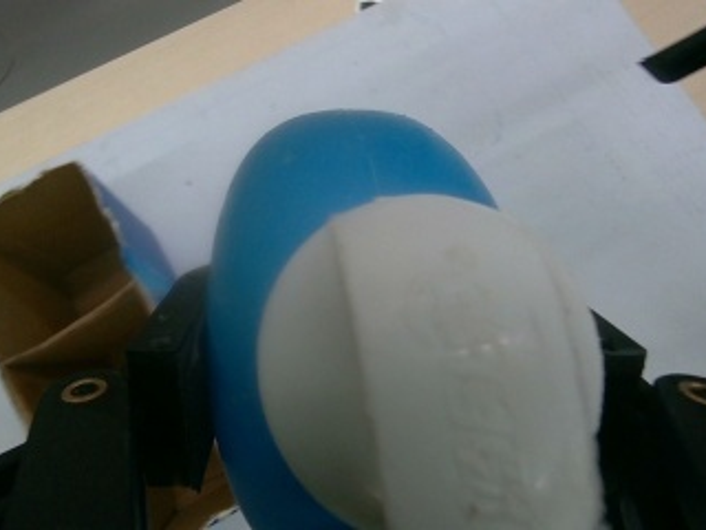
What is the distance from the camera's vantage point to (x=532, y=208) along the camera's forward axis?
506 millimetres

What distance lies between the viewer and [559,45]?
0.55 m

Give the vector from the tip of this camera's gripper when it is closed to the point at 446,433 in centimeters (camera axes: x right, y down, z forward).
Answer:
(1.0, 1.1, -6.0)

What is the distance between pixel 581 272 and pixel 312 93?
0.33m

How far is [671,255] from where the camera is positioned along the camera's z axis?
1.674 ft

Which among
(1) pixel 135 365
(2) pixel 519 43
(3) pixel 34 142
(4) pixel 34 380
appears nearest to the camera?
(1) pixel 135 365

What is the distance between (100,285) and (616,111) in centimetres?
56.4

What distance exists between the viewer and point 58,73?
1161 millimetres

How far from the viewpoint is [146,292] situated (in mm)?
296

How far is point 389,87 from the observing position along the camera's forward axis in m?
0.52

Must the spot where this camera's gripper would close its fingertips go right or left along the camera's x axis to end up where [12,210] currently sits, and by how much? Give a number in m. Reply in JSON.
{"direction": "left", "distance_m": 0.236}

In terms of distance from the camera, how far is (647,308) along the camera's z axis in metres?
0.50

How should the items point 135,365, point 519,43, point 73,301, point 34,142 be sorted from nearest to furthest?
1. point 135,365
2. point 73,301
3. point 34,142
4. point 519,43

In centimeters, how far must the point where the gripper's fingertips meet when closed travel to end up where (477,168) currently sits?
42.9

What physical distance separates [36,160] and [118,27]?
91.5 cm

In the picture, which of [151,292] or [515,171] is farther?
[515,171]

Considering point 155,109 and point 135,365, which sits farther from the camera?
point 155,109

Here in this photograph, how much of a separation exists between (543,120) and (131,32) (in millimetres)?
1119

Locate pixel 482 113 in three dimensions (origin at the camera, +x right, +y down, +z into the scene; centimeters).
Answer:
(13.6, -16.1, 52.1)

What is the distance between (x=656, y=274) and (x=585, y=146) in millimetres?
148

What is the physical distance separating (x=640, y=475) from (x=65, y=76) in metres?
1.43

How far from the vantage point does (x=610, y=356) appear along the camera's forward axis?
7.6cm

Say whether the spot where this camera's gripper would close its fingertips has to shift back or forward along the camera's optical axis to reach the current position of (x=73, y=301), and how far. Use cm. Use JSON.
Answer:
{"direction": "forward", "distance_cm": 32.2}

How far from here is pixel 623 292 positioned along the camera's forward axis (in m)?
0.50

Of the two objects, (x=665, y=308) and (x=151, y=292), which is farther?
(x=665, y=308)

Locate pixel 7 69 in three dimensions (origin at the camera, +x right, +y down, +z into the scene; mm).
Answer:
(-888, -503, 1153)

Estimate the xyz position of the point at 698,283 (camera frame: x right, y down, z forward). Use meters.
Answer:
(0.345, 0.019, 0.507)
